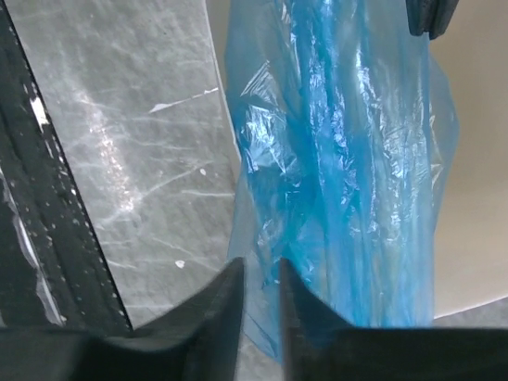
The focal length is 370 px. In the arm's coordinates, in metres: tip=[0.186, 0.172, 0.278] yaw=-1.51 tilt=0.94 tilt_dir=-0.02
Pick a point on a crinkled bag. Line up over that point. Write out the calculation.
Crinkled bag: pixel (339, 101)
Spot straight below the gripper: (260, 265)
Gap right in the picture ~ 0.031 m
Gap up in the picture ~ 0.068 m
Picture right, in the arm's axes = (cos(yaw), sin(yaw)) = (cos(-1.51), sin(-1.51)) = (0.061, -0.998)
Picture up, in the arm's axes = (-sin(yaw), cos(yaw)) = (0.998, 0.061)
Move = gap right * picture right + gap up * picture up = 0.031 * (0.061, -0.998) + 0.068 * (0.998, 0.061) = (0.070, -0.027) m
Goal = tip + move = (0.186, 0.172) + (0.070, -0.027) = (0.256, 0.145) m
Distance to move = sqrt(0.070**2 + (-0.027)**2) = 0.075 m
Lined up to begin with (within 0.02 m)? 0.075 >= 0.02, so no
